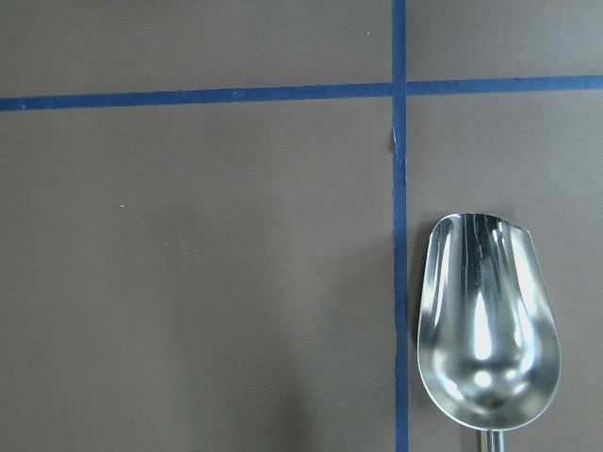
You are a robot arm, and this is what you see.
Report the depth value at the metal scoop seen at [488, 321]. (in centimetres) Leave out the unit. 32.7
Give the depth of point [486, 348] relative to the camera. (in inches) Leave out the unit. 12.9
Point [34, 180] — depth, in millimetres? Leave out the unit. 343
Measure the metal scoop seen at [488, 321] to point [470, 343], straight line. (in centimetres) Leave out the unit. 2.1
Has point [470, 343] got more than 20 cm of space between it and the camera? Yes.
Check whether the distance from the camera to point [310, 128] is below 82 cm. Yes.
